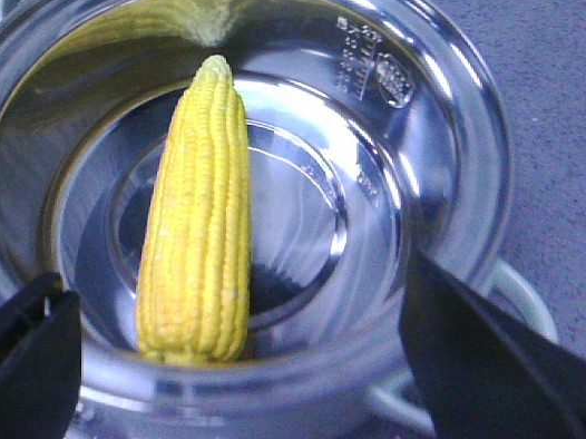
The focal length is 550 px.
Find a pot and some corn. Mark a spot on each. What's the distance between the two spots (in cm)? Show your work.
Pot: at (379, 140), depth ≈ 29.4 cm
Corn: at (193, 280), depth ≈ 21.3 cm
Gap across the image ≈ 11.0 cm
Depth gap = 29.4 − 21.3 = 8.1 cm
Straight-line distance = √(gap across the image² + depth gap²) = √(11.0² + 8.1²) = 13.7 cm
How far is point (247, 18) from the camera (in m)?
0.303
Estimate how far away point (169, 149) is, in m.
0.275
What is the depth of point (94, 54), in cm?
29.2
